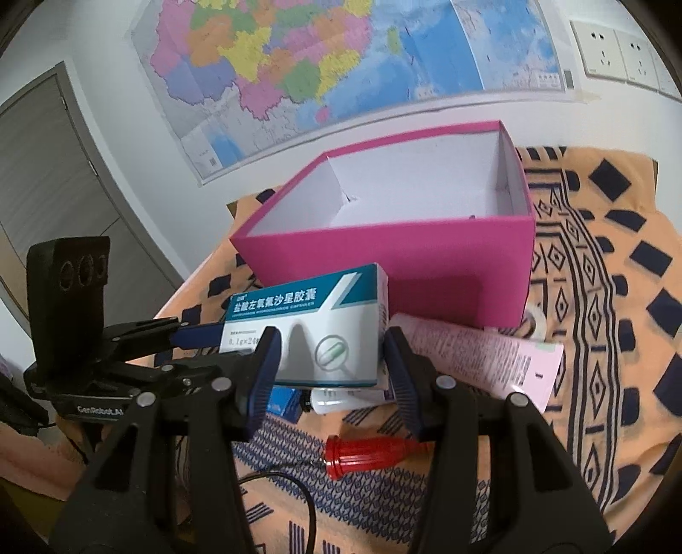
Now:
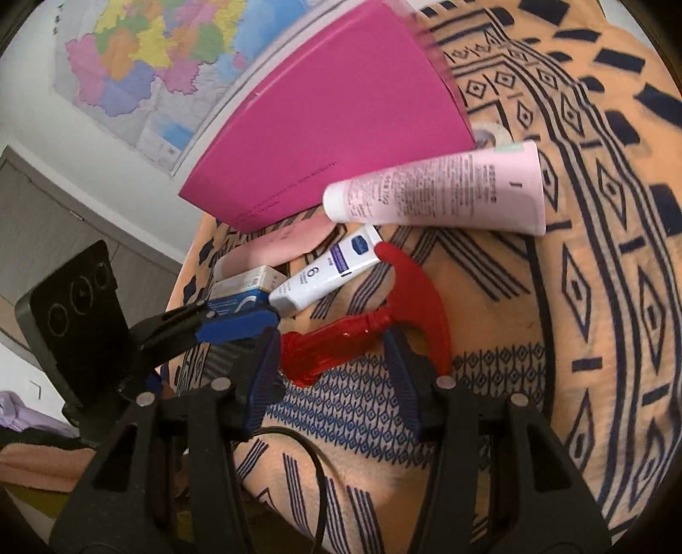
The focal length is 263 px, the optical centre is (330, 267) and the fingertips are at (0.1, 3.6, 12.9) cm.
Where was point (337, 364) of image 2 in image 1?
[365, 468]
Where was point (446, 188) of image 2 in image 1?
[492, 364]
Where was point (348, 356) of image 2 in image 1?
[376, 465]
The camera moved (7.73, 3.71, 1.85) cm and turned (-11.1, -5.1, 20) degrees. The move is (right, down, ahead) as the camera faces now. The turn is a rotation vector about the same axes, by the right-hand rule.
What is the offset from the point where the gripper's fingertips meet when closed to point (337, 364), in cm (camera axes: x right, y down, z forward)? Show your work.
Same point in image 1: (365, 468)
Lens distortion: too large to triangulate
Depth ≈ 13.9 cm
Right of the camera ≈ 0.4 cm
Down from the camera ≈ 5.4 cm
Offset = (right, down, depth) − fingertips = (0.4, 5.4, 13.9) − (0.1, 3.6, 12.9) = (0.3, 1.8, 1.0) cm
Between the fingers? no
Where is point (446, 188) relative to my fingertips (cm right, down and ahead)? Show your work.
Same point in image 1: (492, 364)
Lens distortion: too large to triangulate
Depth ≈ 12.6 cm
Right of the camera ≈ 6.2 cm
Down from the camera ≈ -4.2 cm
Offset = (right, down, depth) − fingertips = (6.2, -4.2, 12.6) − (0.1, 3.6, 12.9) = (6.1, -7.8, -0.3) cm
Between the fingers? no
